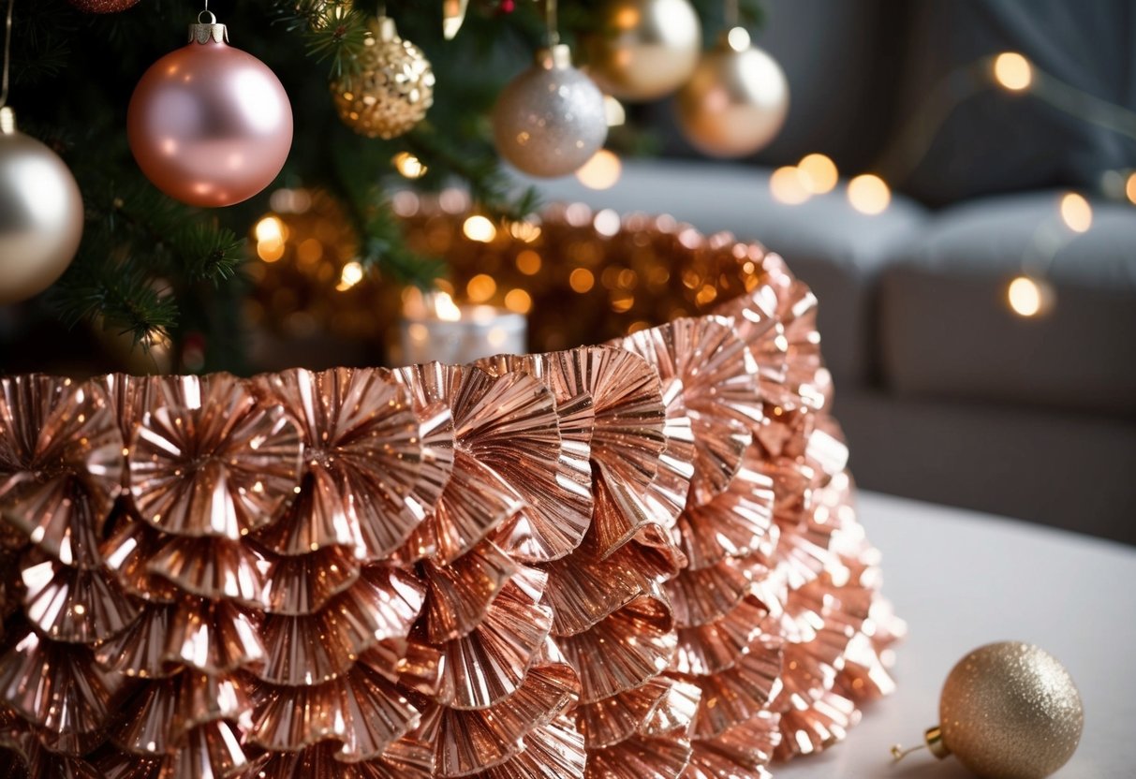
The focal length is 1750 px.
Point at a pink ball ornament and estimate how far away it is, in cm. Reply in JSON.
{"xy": [211, 121], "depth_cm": 74.4}
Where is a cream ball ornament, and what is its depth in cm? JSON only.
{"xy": [550, 117], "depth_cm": 89.2}
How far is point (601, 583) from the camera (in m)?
0.751
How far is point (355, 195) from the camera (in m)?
1.031
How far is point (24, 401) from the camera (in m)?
0.691
